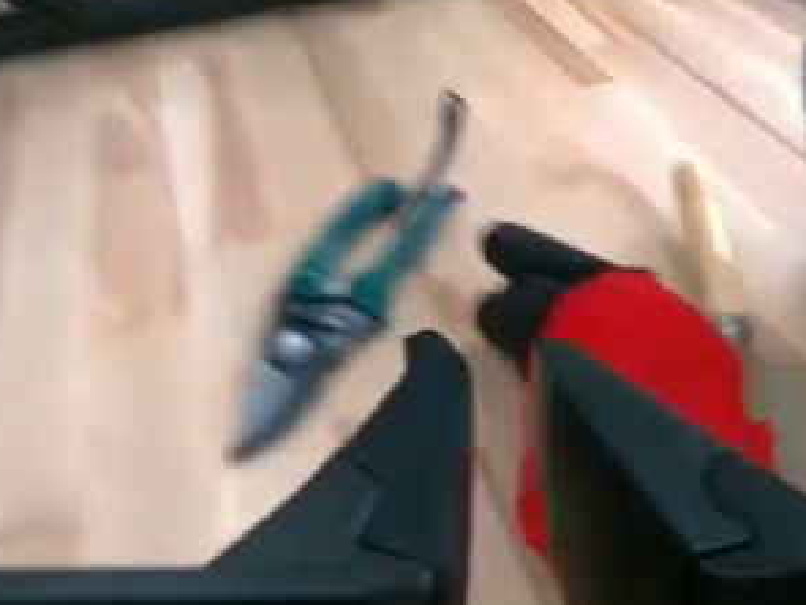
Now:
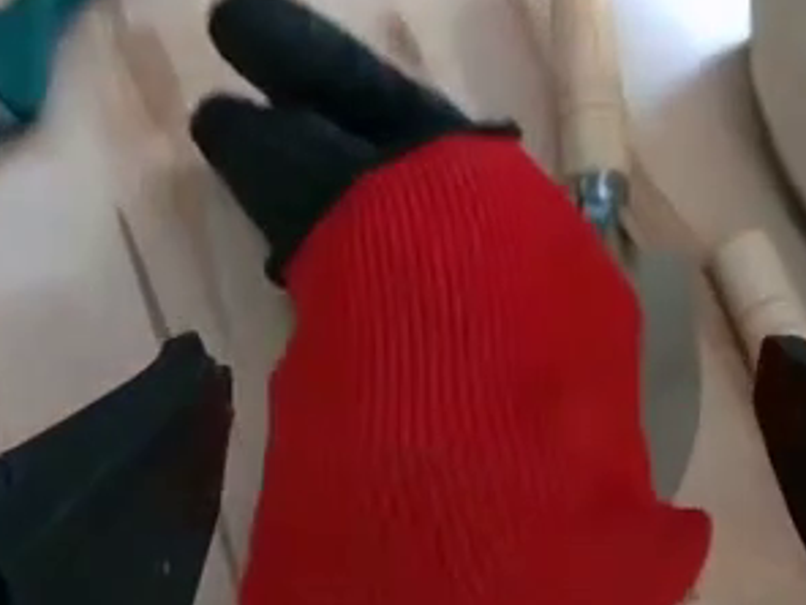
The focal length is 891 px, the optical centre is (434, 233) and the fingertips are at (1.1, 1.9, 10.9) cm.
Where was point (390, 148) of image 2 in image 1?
[575, 282]
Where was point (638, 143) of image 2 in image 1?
[760, 308]
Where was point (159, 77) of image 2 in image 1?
[450, 301]
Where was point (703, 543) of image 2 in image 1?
[770, 435]
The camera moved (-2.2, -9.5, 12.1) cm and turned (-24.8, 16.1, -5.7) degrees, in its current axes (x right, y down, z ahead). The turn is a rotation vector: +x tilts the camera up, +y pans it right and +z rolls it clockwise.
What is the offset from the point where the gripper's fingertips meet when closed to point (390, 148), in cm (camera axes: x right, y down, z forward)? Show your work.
Same point in image 1: (575, 282)
Lens distortion: small
Without the rotation = (575, 282) rotated by (24.8, -16.1, 5.7) degrees = (335, -120)
Disparity in y = -120 − 148 = -268 px
Pixels from centre = -120 − 233 = -353 px
Depth = (focal length × move down − pixels from centre × move ahead) / disparity = (891 × (-9.5) − (-353) × 12.1) / (-268) = (-8464.5 − (-4271.3)) / (-268) = -4193.2 / (-268) = 15.6 cm
Right of the camera = (x − centre x) × depth / focal length = (390 − 434) × 15.6 / 891 = -0.8 cm
Down from the camera = (y − centre y) × depth / focal length = (148 − 233) × 15.6 / 891 = -1.5 cm
Offset = (right, down, depth) − fingertips = (-0.8, -1.5, 15.6) − (1.1, 1.9, 10.9) = (-1.9, -3.4, 4.7) cm
Between the fingers? no
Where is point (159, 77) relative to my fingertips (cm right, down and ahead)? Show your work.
Same point in image 1: (450, 301)
Lens distortion: small
Without the rotation = (450, 301) rotated by (24.8, -16.1, 5.7) degrees = (196, -118)
Disparity in y = -118 − 77 = -195 px
Pixels from centre = -118 − 233 = -351 px
Depth = (focal length × move down − pixels from centre × move ahead) / disparity = (891 × (-9.5) − (-351) × 12.1) / (-195) = (-8464.5 − (-4247.1)) / (-195) = -4217.4 / (-195) = 21.6 cm
Right of the camera = (x − centre x) × depth / focal length = (159 − 434) × 21.6 / 891 = -6.7 cm
Down from the camera = (y − centre y) × depth / focal length = (77 − 233) × 21.6 / 891 = -3.8 cm
Offset = (right, down, depth) − fingertips = (-6.7, -3.8, 21.6) − (1.1, 1.9, 10.9) = (-7.8, -5.7, 10.7) cm
Between the fingers? no
